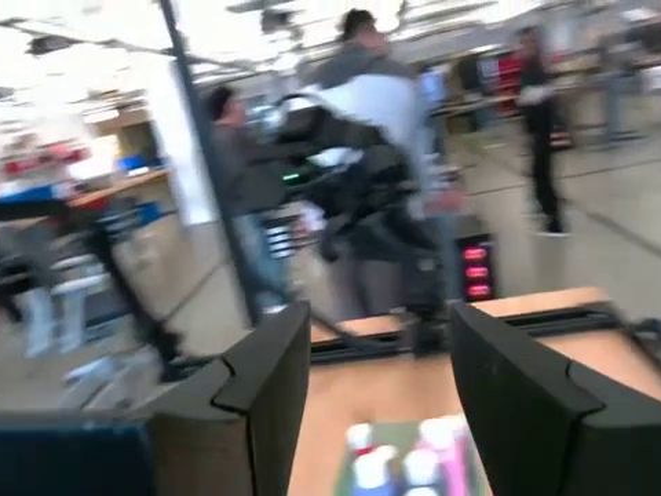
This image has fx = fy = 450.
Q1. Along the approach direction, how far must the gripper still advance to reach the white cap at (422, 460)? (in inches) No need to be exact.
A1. 10 inches from the fingertips.

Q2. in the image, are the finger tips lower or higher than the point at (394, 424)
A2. The finger tips are higher in the image.

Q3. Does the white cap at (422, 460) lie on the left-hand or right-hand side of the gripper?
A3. I'd say right.

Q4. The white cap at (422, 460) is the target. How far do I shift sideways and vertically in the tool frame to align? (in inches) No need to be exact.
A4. Move the gripper 3 inches to the right and 12 inches down.

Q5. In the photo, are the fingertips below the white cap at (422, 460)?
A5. No.

